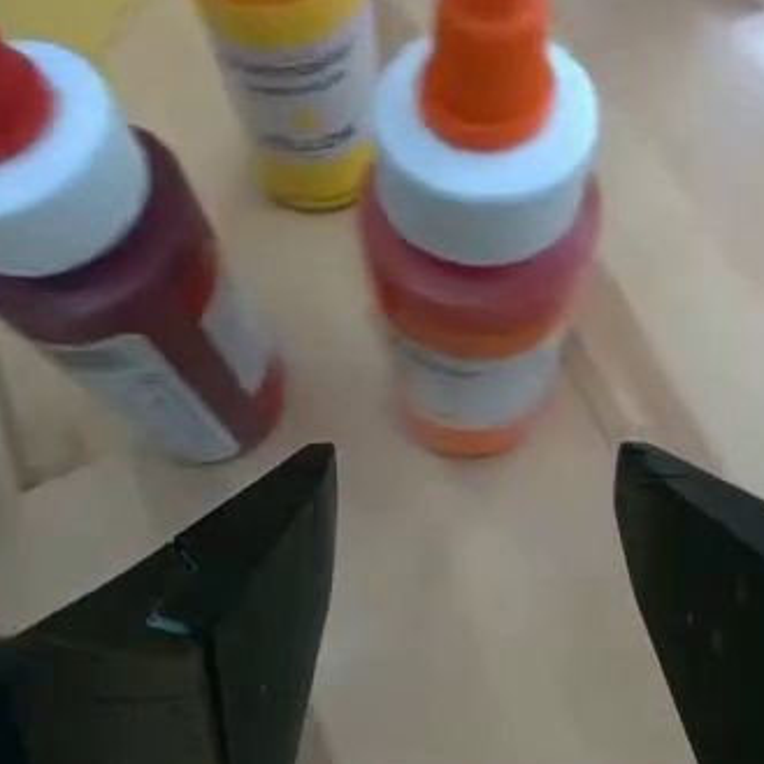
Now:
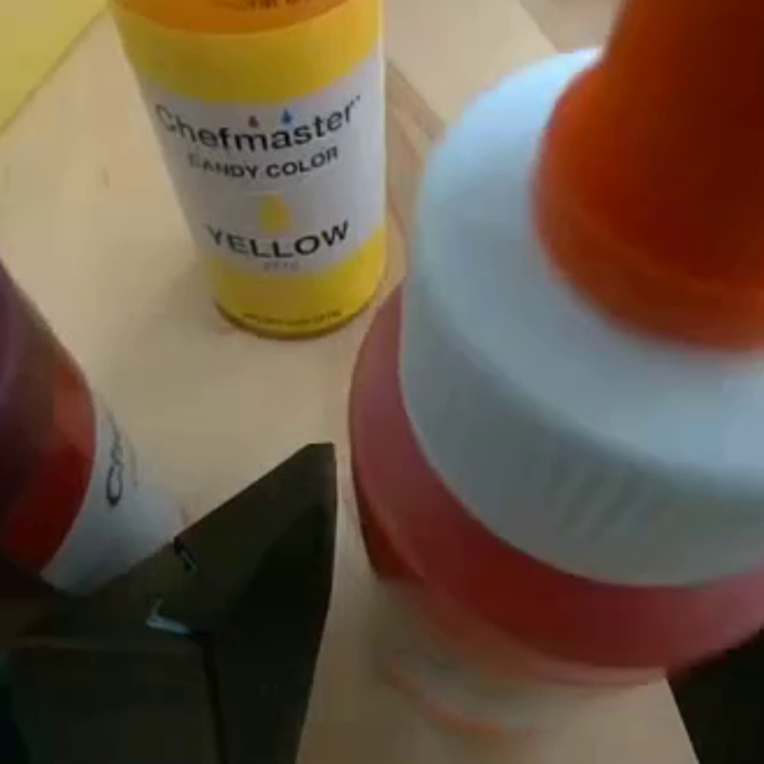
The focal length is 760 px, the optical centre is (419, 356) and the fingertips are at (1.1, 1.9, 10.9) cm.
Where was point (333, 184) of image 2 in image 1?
[341, 98]
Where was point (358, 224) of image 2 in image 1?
[358, 125]
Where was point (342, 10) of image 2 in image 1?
out of view
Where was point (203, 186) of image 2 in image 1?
[255, 104]
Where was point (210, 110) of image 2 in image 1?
[258, 53]
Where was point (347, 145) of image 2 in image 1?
[349, 70]
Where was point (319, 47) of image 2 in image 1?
[325, 9]
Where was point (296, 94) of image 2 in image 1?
[312, 40]
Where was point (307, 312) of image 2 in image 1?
[329, 191]
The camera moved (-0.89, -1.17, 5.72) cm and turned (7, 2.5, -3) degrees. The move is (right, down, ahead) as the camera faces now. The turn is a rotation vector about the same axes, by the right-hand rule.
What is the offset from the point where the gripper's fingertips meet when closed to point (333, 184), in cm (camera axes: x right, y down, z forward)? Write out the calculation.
In image 1: (341, 98)
Lens distortion: small, but the shift is too small to rely on once the turn is undone
Estimated depth ≈ 11.1 cm
Right of the camera = (x − centre x) × depth ÷ focal length = (333 − 419) × 11.1 ÷ 760 = -1.3 cm
Down from the camera = (y − centre y) × depth ÷ focal length = (184 − 356) × 11.1 ÷ 760 = -2.5 cm
Offset = (right, down, depth) − fingertips = (-1.3, -2.5, 11.1) − (1.1, 1.9, 10.9) = (-2.4, -4.4, 0.2) cm
Is that point where the fingertips would close? no
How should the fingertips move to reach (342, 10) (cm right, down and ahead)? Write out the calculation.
In image 1: out of view, so can't triangulate
Estimated depth ≈ 9.0 cm
Right of the camera = (x − centre x) × depth ÷ focal length = (342 − 419) × 9.0 ÷ 760 = -0.9 cm
Down from the camera = (y − centre y) × depth ÷ focal length = (10 − 356) × 9.0 ÷ 760 = -4.1 cm
Offset = (right, down, depth) − fingertips = (-0.9, -4.1, 9.0) − (1.1, 1.9, 10.9) = (-2.0, -6.0, -1.9) cm
Is that point where the fingertips would close? no
